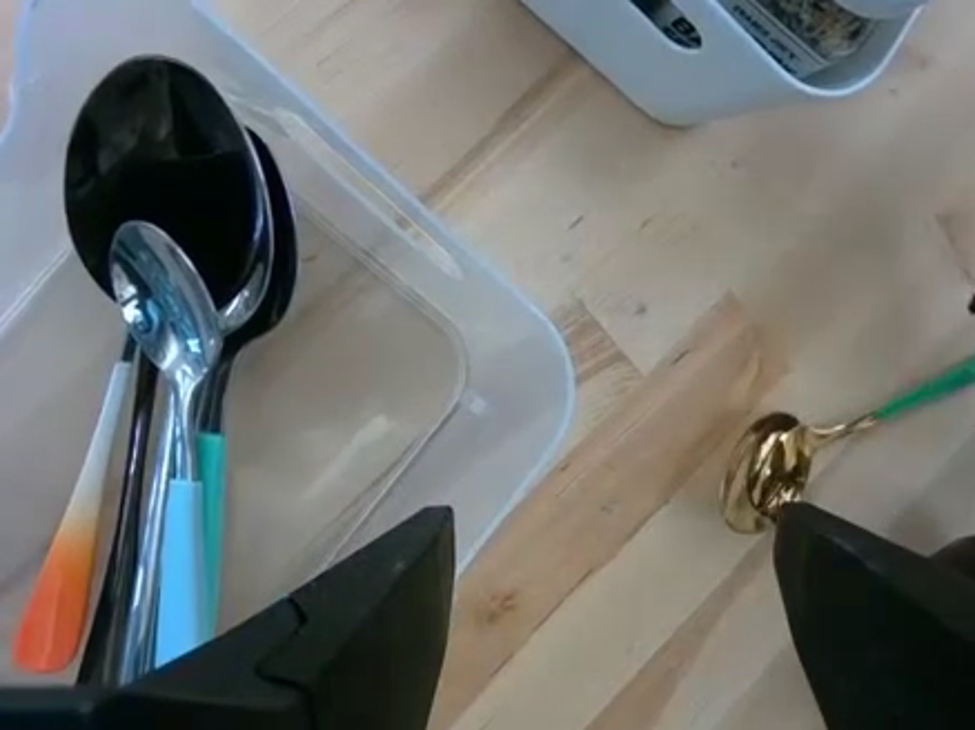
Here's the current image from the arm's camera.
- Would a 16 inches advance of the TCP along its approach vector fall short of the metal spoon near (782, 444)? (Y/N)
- N
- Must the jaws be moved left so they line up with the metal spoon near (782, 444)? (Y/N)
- N
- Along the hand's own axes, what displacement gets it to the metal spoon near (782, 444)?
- right: 3.1 inches; down: 2.2 inches; forward: 6.6 inches
